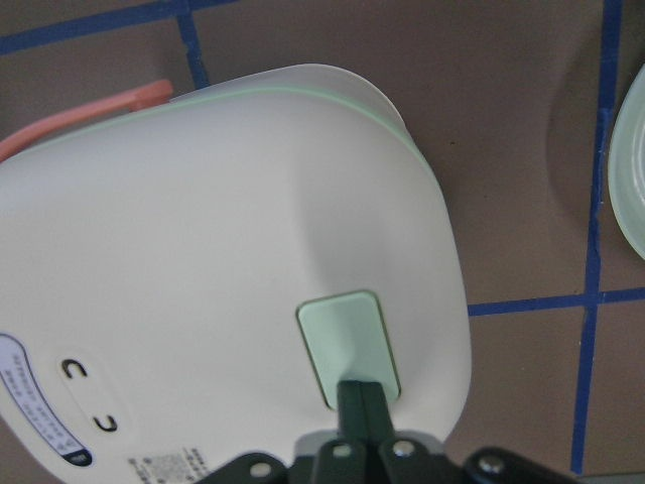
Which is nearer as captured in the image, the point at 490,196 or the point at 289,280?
the point at 289,280

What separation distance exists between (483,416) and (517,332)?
8.9 cm

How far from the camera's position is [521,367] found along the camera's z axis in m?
0.37

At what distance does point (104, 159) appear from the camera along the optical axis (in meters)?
0.13

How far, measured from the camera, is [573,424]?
39.2cm

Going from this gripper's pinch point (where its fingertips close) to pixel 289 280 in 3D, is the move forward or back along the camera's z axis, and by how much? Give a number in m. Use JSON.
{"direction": "back", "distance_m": 0.022}

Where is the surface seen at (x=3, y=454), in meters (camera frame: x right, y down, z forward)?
(-0.318, 0.210, 0.460)

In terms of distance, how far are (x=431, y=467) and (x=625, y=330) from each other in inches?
12.34

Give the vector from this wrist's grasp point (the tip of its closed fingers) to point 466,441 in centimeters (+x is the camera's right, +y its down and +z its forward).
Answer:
(11.2, 11.7, 25.0)

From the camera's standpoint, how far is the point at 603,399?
378 mm

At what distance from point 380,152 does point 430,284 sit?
43mm

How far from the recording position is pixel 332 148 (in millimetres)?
132

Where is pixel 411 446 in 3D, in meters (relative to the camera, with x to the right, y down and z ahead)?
(0.021, 0.050, 0.114)

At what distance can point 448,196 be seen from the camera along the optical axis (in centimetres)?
31.5

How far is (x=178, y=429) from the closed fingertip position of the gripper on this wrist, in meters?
0.06

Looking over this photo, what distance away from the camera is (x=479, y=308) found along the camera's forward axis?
35.1 centimetres

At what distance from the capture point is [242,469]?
0.10 m

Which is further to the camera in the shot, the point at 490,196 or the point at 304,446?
the point at 490,196

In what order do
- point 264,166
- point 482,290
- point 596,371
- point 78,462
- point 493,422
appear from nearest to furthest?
point 264,166
point 78,462
point 482,290
point 596,371
point 493,422

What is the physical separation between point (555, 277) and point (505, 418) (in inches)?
5.45

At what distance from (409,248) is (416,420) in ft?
0.21

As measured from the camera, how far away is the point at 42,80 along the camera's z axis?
30.3 centimetres

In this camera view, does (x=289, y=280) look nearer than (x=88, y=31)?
Yes

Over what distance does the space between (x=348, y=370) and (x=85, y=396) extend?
0.09 m

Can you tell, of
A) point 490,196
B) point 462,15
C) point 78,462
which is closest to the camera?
point 78,462

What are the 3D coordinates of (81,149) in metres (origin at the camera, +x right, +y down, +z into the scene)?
(-0.072, -0.027, 0.138)

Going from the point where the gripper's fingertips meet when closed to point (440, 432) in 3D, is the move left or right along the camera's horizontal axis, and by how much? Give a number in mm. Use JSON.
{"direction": "right", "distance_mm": 30}
